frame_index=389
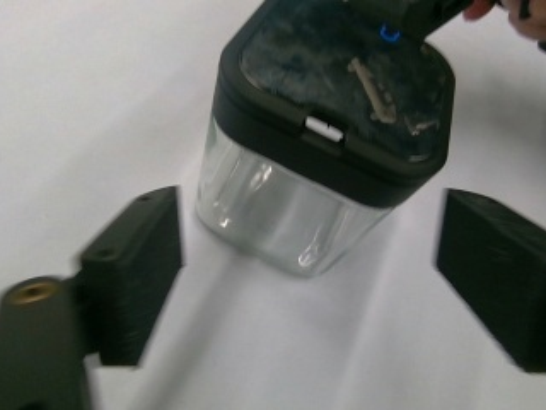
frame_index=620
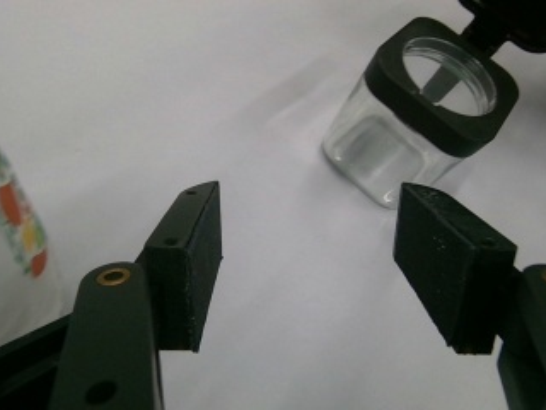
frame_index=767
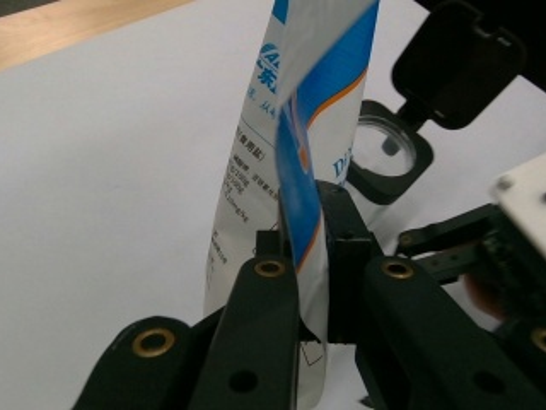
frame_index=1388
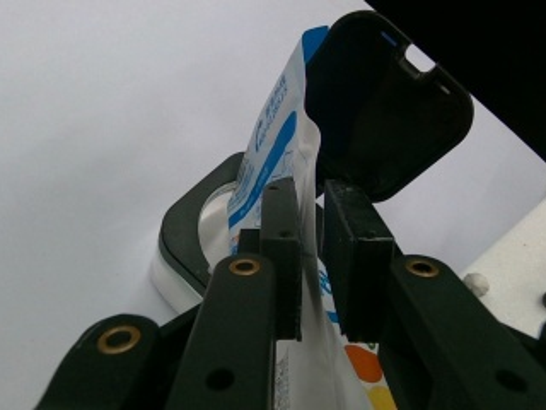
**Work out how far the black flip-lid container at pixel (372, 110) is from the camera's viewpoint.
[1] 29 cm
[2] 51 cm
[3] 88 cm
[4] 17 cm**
[4] 17 cm

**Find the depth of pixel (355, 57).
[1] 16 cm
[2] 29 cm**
[1] 16 cm

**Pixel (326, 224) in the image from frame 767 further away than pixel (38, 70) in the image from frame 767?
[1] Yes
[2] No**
[2] No

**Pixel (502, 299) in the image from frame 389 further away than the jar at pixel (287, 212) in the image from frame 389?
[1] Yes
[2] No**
[2] No

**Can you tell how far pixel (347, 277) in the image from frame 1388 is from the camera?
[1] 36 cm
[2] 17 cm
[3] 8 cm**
[3] 8 cm

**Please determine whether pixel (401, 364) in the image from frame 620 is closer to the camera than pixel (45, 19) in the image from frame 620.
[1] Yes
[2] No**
[1] Yes

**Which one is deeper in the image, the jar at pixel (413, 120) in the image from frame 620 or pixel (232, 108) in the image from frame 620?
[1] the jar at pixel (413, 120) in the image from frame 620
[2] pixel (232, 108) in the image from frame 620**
[2] pixel (232, 108) in the image from frame 620

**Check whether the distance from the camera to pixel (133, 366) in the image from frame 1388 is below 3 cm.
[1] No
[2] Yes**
[1] No

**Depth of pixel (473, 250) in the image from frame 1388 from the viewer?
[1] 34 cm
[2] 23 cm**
[1] 34 cm

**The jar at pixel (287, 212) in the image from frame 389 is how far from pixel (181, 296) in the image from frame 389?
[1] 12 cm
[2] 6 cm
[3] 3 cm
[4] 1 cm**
[2] 6 cm

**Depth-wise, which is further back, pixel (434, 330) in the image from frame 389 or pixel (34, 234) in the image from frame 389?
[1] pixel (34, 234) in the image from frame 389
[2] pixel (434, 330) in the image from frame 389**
[2] pixel (434, 330) in the image from frame 389

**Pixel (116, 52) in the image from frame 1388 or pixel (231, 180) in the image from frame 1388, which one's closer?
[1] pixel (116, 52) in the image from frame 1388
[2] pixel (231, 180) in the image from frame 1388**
[2] pixel (231, 180) in the image from frame 1388

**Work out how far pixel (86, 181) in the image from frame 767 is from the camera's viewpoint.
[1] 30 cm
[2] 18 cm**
[1] 30 cm

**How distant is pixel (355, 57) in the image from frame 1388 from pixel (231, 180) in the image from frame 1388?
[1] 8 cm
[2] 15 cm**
[1] 8 cm

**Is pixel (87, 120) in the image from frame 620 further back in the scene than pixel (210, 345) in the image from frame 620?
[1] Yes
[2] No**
[1] Yes

